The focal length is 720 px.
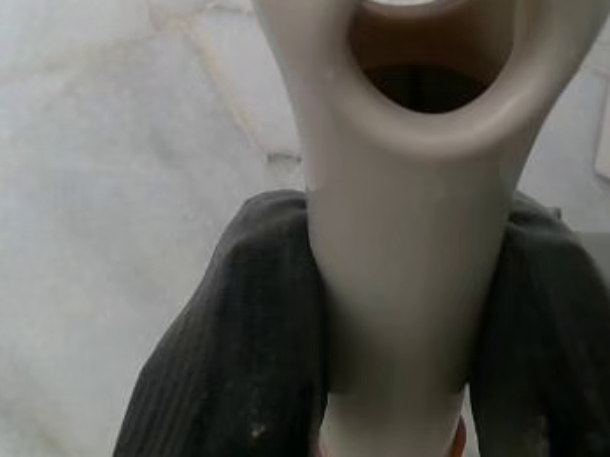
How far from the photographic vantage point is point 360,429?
0.315ft

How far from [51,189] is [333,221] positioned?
647mm

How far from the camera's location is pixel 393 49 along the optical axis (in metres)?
0.068

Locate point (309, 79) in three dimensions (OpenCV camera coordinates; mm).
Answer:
(0, -13, 60)

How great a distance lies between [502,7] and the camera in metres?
0.063

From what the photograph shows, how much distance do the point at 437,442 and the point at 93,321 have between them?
0.625 metres

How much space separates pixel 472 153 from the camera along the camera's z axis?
0.062 meters

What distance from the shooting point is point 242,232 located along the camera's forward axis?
0.082m

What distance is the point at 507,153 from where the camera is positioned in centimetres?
6.3

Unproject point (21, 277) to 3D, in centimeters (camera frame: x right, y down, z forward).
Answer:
(-26.3, 4.5, 68.4)

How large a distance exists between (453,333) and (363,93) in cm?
3.2

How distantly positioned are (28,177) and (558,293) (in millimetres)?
666

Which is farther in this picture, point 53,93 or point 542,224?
point 53,93

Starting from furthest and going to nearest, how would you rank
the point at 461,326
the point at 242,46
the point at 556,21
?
the point at 242,46, the point at 461,326, the point at 556,21

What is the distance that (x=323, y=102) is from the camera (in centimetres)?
6.1

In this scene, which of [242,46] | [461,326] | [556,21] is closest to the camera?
[556,21]

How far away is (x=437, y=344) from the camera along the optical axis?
0.080 metres

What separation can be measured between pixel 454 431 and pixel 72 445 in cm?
66.4

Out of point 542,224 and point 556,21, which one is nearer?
point 556,21

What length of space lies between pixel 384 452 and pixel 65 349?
0.638m

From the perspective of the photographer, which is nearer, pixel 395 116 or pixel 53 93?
pixel 395 116

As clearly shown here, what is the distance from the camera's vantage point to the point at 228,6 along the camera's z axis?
25.13 inches

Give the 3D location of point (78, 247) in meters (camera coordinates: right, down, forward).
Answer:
(-0.209, 0.017, 0.677)
